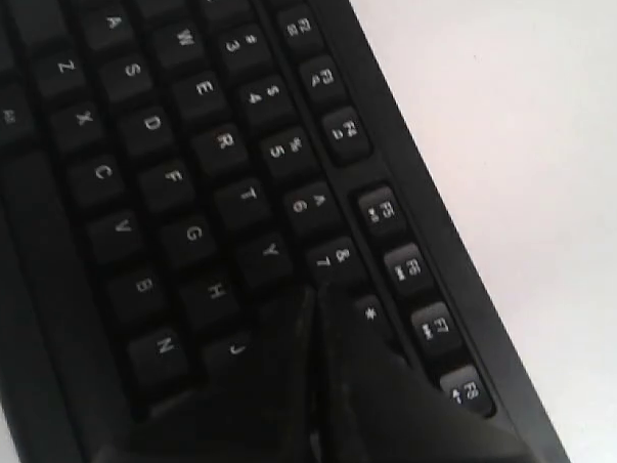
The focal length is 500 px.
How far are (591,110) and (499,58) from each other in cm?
3.8

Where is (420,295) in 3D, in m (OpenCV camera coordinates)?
(0.033, 0.019, 0.149)

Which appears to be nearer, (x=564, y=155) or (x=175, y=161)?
(x=175, y=161)

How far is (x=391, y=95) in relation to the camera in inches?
6.37

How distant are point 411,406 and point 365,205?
0.091 metres

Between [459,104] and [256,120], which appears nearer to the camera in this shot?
[256,120]

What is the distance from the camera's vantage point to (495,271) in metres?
0.174

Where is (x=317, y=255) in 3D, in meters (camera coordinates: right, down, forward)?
(0.003, 0.007, 0.150)

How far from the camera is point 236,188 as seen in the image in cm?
15.4

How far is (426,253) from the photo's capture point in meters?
0.153

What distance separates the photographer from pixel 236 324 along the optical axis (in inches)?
5.86

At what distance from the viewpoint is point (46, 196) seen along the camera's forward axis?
0.505 ft

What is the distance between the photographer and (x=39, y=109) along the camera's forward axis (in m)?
0.159

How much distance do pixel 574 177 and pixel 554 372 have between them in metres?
0.067

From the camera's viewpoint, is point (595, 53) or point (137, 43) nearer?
point (137, 43)

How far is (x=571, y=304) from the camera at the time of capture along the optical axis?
17.4 cm

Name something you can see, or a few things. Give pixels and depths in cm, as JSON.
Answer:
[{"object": "keyboard", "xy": [167, 135], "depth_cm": 15.6}]

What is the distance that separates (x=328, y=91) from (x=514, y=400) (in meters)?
0.106
